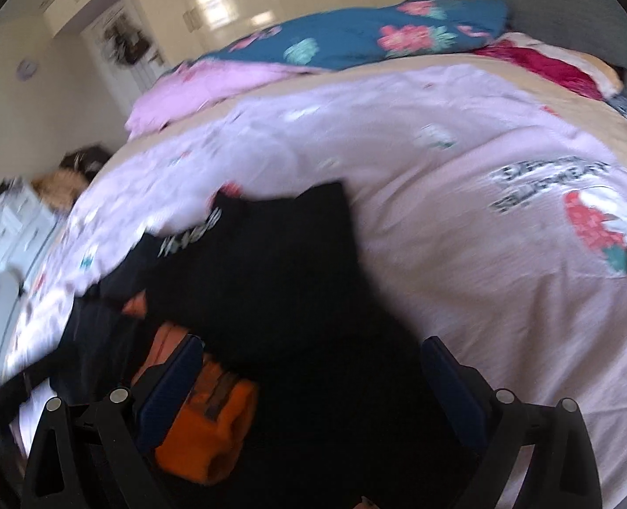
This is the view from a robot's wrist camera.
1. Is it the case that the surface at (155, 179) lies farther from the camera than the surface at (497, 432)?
yes
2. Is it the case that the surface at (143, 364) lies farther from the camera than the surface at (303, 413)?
yes
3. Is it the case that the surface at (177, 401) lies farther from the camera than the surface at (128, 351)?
no
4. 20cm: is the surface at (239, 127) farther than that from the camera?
yes
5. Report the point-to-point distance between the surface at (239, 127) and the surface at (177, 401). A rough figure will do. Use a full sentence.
A string stretched from the surface at (239, 127) to the surface at (177, 401) would measure 57cm.
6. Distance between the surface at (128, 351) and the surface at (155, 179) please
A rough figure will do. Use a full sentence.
The surface at (128, 351) and the surface at (155, 179) sit about 40cm from each other.
